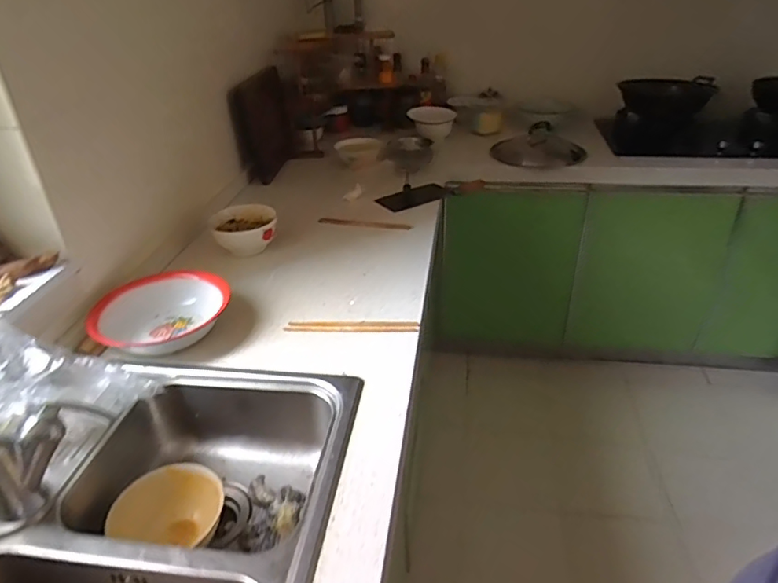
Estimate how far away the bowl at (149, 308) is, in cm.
97.2
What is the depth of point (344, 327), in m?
0.946
